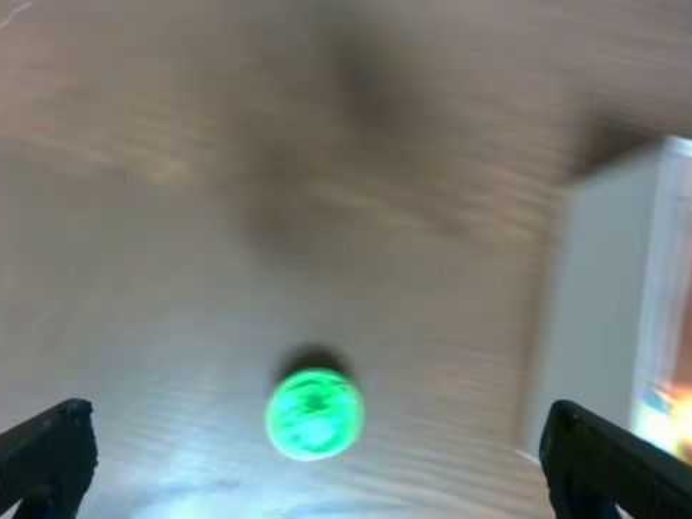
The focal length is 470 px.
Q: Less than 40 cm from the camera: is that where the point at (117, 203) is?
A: Yes
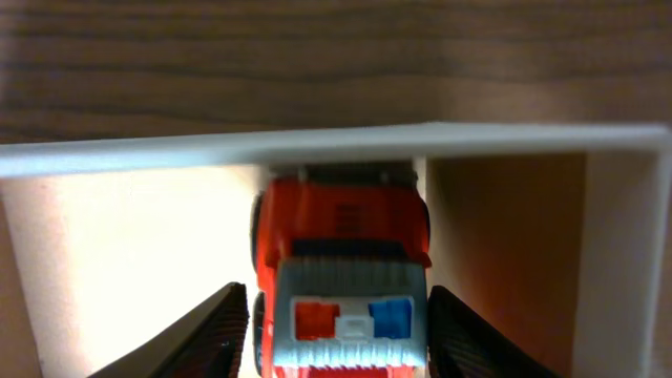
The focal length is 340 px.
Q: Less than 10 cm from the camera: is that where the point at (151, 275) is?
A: No
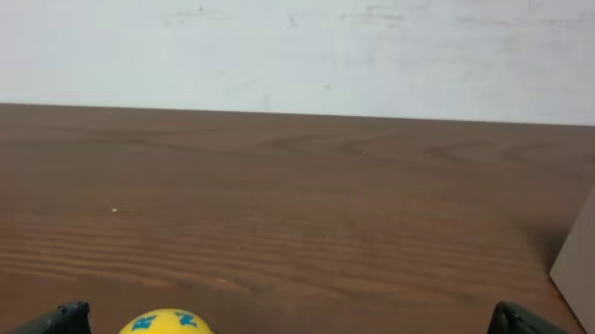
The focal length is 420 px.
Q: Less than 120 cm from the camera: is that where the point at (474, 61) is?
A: Yes
